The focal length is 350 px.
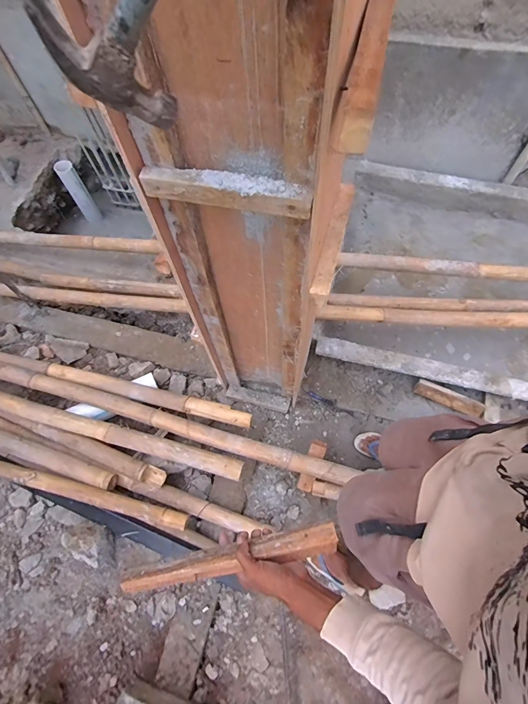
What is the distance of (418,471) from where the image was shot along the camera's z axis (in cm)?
61.7

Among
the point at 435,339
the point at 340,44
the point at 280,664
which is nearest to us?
the point at 340,44

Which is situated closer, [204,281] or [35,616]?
[204,281]

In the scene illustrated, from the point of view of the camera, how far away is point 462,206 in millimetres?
1996

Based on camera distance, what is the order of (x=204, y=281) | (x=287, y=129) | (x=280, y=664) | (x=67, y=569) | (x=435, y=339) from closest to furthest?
1. (x=287, y=129)
2. (x=204, y=281)
3. (x=280, y=664)
4. (x=67, y=569)
5. (x=435, y=339)

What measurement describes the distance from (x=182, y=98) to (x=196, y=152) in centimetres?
8.7

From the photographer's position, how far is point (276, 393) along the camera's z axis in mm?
1567

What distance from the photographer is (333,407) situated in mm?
1583

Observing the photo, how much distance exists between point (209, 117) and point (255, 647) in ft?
5.200

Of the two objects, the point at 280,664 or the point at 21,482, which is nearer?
the point at 280,664

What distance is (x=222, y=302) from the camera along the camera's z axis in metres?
1.023

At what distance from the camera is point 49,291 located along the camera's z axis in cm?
174.0

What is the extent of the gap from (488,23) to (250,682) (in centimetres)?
270.2

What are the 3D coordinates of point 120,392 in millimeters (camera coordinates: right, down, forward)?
(-610, 175, 1491)

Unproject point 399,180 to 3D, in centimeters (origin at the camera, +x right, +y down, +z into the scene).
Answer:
(76.5, -97.1, 197.5)

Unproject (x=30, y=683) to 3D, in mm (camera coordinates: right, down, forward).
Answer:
(-775, 1099, 1160)

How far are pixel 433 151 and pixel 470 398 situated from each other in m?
1.369

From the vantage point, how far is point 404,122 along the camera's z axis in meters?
1.832

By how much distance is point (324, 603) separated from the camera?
0.509 meters

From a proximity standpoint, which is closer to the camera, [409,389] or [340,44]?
[340,44]

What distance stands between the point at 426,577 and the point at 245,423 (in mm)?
999

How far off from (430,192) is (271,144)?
5.852 feet

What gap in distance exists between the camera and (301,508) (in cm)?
144.1
